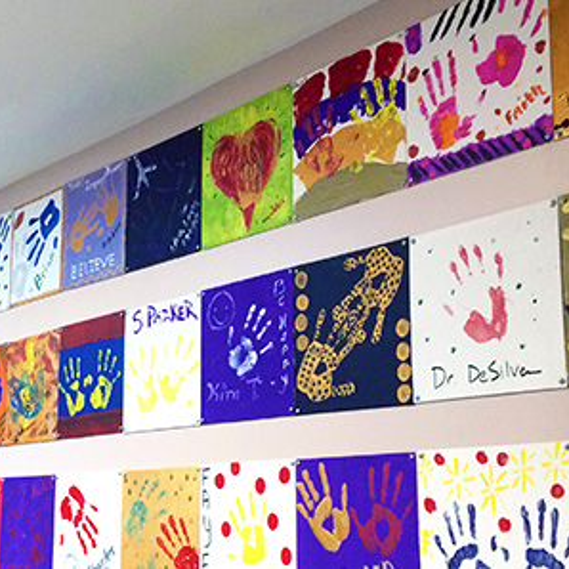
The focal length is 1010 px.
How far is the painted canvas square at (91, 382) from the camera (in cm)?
248.8
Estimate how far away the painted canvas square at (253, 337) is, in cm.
205.9
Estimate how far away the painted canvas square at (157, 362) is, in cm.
227.5
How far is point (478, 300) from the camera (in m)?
1.62
